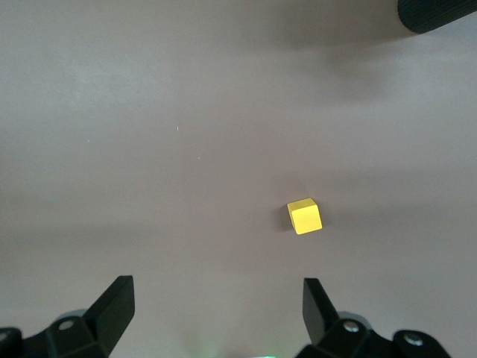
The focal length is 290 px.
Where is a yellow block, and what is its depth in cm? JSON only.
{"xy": [303, 212], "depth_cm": 52.4}
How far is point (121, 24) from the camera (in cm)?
50.2
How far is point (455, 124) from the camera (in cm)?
53.5
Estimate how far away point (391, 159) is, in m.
0.551
